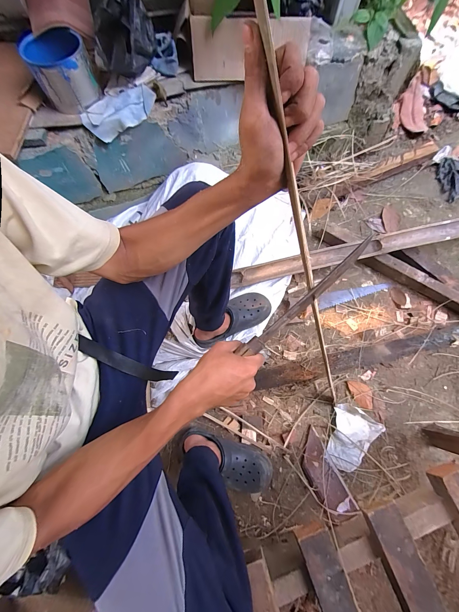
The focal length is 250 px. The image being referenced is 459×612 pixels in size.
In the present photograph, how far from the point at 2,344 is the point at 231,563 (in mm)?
451

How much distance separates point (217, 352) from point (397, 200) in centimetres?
113.8

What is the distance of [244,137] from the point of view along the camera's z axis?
23.0 cm

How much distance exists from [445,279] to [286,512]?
3.063ft

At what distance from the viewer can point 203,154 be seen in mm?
907

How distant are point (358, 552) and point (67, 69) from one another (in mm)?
1254

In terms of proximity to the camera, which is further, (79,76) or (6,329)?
(79,76)

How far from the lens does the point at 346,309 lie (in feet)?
2.929

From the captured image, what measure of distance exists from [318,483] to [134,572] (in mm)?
567

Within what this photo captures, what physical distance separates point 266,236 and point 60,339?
758mm

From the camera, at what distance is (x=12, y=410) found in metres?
0.249

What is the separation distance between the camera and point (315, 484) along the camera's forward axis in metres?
0.717

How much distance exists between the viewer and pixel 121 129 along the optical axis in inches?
28.47

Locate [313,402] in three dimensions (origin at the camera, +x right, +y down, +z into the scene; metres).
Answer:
(0.272, 0.311, 0.800)

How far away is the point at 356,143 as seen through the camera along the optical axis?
1.049 metres

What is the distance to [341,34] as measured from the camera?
82.6cm

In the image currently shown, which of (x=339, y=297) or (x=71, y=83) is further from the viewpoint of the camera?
(x=339, y=297)

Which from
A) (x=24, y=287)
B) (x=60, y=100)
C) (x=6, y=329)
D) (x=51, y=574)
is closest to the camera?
(x=6, y=329)

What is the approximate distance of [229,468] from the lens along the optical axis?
684 mm

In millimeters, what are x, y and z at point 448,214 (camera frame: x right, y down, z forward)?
(904, -378, 1023)

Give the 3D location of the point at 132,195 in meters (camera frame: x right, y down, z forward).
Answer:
(-0.371, -0.425, 0.948)

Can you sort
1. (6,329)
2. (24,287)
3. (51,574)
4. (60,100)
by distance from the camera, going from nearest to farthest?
(6,329) < (24,287) < (51,574) < (60,100)

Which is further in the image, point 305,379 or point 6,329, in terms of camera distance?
point 305,379
